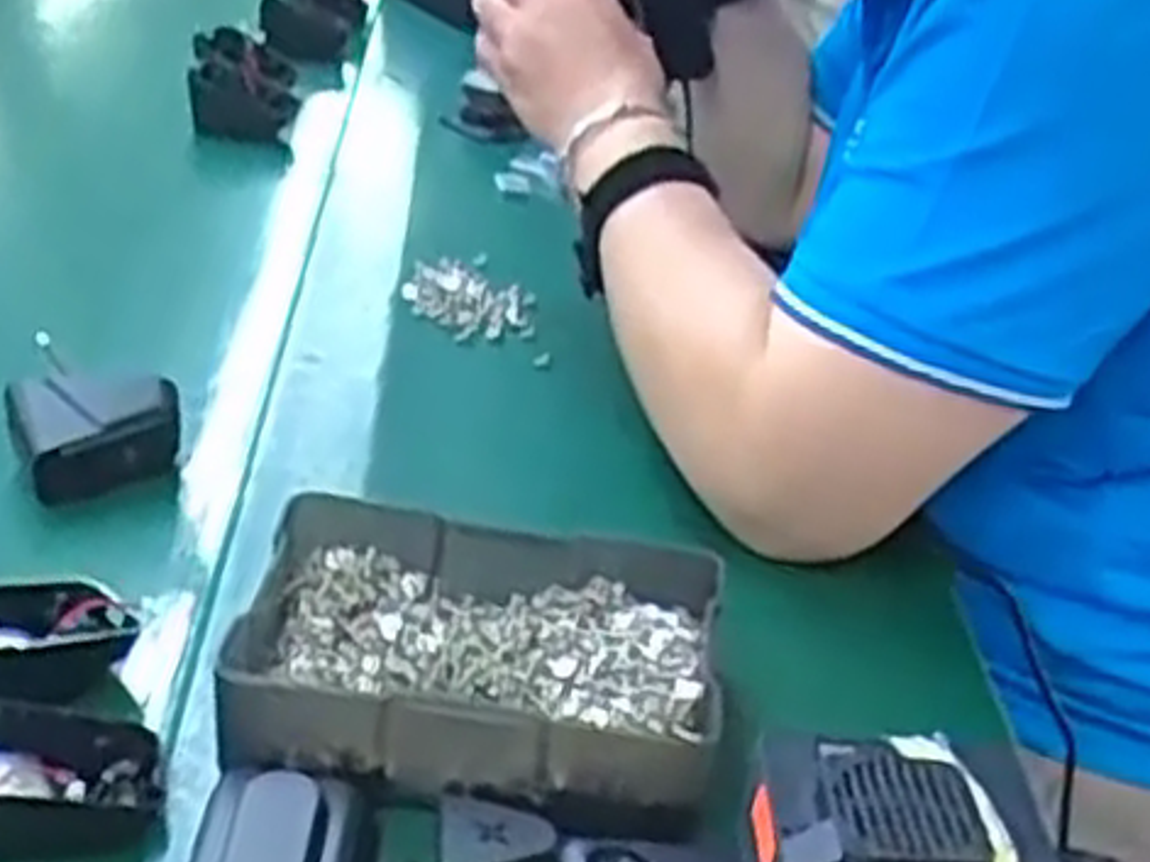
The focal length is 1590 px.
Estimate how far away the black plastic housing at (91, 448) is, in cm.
65.8
